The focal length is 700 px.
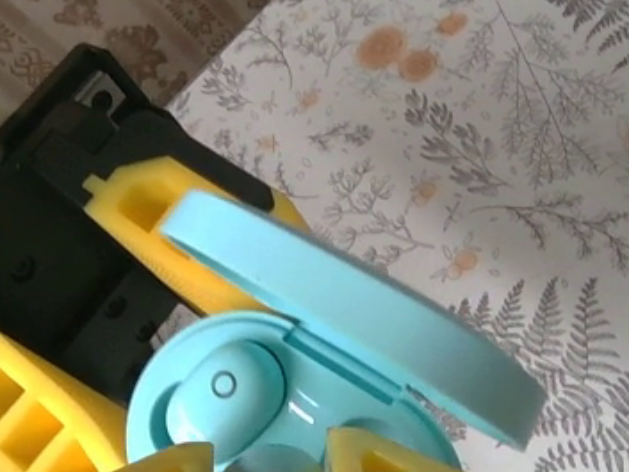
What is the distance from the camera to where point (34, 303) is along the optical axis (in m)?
0.16

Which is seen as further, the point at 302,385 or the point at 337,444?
the point at 302,385

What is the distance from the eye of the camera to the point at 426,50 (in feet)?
1.67

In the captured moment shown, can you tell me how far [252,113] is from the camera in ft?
1.88

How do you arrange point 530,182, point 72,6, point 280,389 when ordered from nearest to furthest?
point 280,389
point 530,182
point 72,6

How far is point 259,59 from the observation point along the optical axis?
1.966ft

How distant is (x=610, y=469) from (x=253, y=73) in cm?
40.3

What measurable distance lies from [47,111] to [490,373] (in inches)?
4.83

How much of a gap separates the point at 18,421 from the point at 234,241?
0.06 metres

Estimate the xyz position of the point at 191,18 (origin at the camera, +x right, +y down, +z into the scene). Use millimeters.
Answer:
(-123, -217, 677)

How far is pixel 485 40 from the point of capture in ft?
1.60

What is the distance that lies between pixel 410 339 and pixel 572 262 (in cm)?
33.6

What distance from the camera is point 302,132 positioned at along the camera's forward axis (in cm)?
53.7

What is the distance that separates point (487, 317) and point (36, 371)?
31.6cm

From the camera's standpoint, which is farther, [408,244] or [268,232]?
[408,244]

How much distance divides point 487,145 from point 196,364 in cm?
36.6

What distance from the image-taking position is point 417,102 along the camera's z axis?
19.43 inches

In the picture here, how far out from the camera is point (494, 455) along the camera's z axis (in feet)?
1.22

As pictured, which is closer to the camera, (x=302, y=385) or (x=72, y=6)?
(x=302, y=385)

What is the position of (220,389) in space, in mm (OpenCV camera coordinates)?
(-15, 24, 111)

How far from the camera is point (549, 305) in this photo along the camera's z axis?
390mm

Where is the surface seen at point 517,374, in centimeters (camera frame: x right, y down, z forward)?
(2.4, 1.7, 8.6)

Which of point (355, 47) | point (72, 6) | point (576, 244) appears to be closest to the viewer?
point (576, 244)
